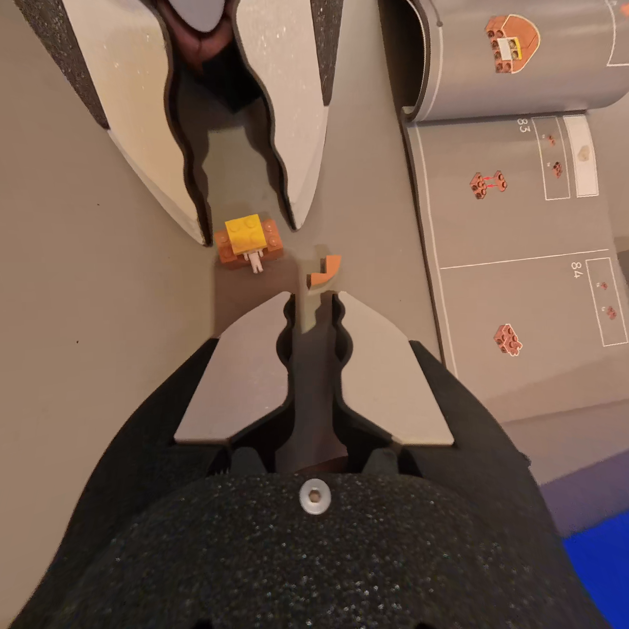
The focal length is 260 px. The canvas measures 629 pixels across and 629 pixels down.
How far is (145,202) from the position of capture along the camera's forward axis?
0.486ft

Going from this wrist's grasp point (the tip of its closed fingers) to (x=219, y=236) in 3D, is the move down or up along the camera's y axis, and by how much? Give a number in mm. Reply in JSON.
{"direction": "up", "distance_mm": 30}

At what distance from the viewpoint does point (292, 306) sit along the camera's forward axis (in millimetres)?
122

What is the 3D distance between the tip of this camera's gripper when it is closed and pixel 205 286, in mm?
61

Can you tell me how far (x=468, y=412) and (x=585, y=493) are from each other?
168mm

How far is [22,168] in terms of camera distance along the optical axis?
14.3cm

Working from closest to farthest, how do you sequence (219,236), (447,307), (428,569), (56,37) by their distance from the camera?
1. (428,569)
2. (56,37)
3. (219,236)
4. (447,307)

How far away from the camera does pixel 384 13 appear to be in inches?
6.76

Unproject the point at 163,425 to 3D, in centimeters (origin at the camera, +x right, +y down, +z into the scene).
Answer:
(-3.7, 2.8, 6.5)

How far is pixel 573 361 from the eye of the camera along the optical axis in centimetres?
16.1

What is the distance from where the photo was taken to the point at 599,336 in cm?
16.4

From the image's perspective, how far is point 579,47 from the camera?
138 mm

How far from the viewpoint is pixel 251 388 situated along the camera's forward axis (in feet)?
0.249

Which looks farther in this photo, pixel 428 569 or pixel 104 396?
pixel 104 396

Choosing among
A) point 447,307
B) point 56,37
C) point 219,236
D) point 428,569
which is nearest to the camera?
point 428,569

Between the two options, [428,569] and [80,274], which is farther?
[80,274]

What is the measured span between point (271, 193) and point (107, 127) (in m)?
0.077

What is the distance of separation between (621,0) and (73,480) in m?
0.377

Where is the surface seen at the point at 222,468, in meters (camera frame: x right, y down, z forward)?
(-0.022, 0.037, 0.063)

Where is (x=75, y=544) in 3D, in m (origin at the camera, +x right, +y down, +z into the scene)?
(-0.042, 0.040, 0.046)

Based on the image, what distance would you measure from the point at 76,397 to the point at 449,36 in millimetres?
261

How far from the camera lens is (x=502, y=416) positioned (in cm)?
15.4

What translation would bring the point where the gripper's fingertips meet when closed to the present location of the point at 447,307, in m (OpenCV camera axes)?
(0.079, 0.005, 0.012)

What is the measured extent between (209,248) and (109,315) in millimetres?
63

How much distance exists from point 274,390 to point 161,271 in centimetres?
11.2

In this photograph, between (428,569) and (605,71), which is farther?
(605,71)

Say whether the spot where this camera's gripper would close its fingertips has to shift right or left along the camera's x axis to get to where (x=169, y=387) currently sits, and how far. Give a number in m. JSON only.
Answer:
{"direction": "left", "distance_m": 0.041}
